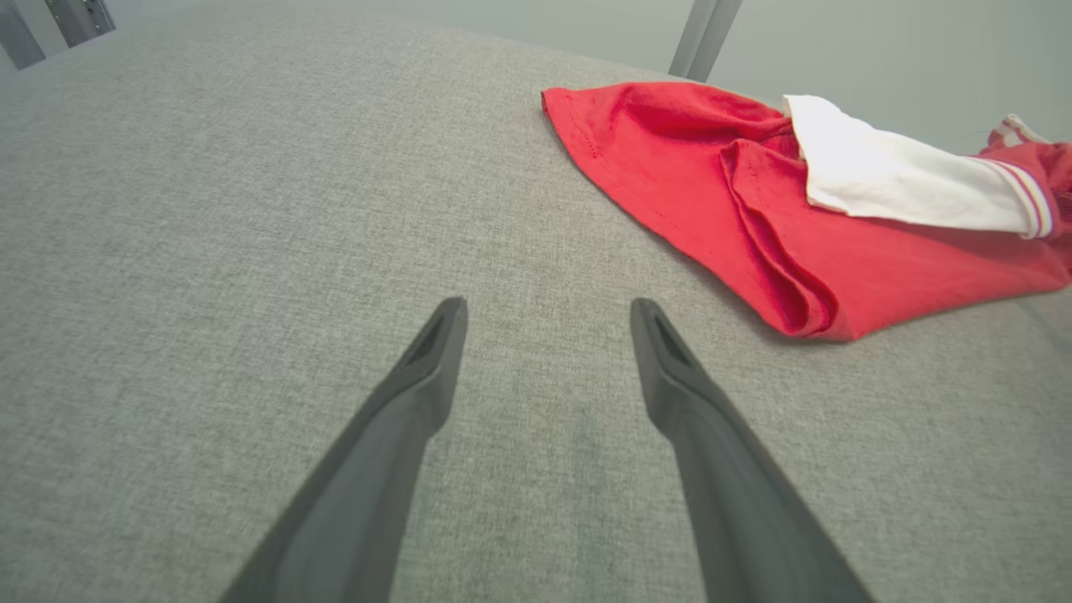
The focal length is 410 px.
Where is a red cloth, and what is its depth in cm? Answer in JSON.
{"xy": [679, 145], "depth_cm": 24.1}
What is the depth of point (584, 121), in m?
0.232
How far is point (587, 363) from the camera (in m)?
0.147
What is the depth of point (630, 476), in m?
0.128
